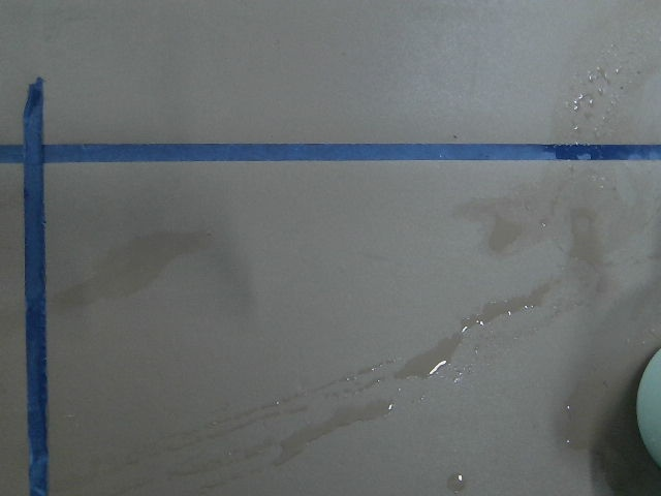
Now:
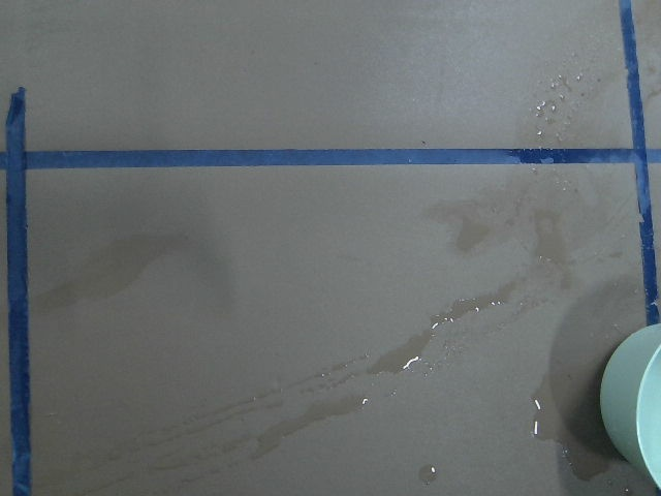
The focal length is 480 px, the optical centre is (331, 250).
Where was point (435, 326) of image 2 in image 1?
[465, 329]
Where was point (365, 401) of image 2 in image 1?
[391, 406]
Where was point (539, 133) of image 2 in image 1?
[576, 128]
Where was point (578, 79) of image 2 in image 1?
[617, 71]
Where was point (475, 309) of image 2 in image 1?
[507, 312]
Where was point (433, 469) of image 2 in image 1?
[460, 477]
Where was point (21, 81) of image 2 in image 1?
[39, 71]
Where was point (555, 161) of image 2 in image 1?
[592, 158]
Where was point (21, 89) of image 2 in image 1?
[39, 79]
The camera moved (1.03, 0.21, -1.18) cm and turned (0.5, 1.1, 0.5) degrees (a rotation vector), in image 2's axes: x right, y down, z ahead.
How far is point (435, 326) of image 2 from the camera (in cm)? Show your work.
In image 1: (465, 329)
Lens distortion: small
With the camera's turn undone = (465, 329) rotated by (-0.5, -1.1, -0.5) degrees = (456, 332)
Disparity in x = 456 - 435 = 21 px
Pixels from centre = 456 - 331 = 125 px
Depth = (focal length * move right - pixels from centre * move ahead) / disparity = (480 * 1.03 - 125 * (-1.18)) / 21 = (494.4 - (-147.5)) / 21 = 641.9 / 21 = 30.6 cm
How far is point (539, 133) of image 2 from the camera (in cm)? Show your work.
In image 1: (576, 128)
Lens distortion: small
With the camera's turn undone = (576, 128) rotated by (-0.5, -1.1, -0.5) degrees = (563, 132)
Disparity in x = 563 - 539 = 24 px
Pixels from centre = 563 - 331 = 232 px
Depth = (focal length * move right - pixels from centre * move ahead) / disparity = (480 * 1.03 - 232 * (-1.18)) / 24 = (494.4 - (-273.76)) / 24 = 768.16 / 24 = 32.0 cm
